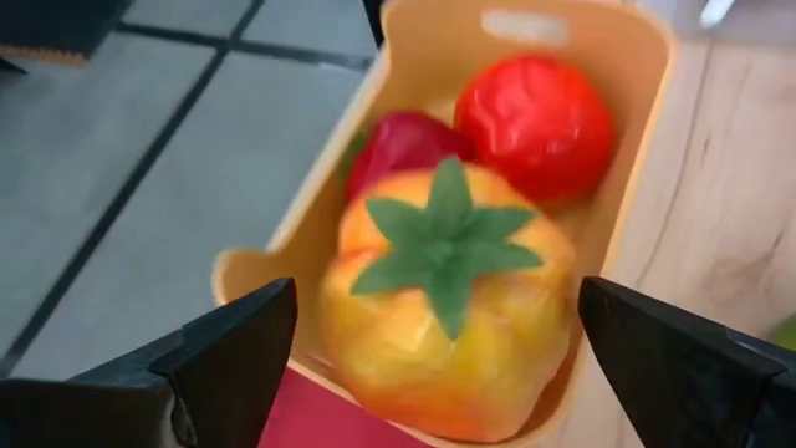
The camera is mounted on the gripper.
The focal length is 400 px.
To get the tool pointing straight at the orange-red toy tomato located at <531, 111>, which way do I go and by how much? Roughly is fine. Answer: Shift 0.05 m right and 0.04 m up.
Compute the distance between the fingertips and the orange-yellow tomato located at <457, 387>. Roughly is fine. Answer: Close to 0.02 m.
Is the orange-yellow bin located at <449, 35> inside 0.1 m of the manipulator's finger tips? Answer: nope
In gripper-forward terms, how far away is the orange-red toy tomato located at <531, 111> from the tips? Roughly is fine. Answer: The orange-red toy tomato located at <531, 111> is 0.10 m ahead.
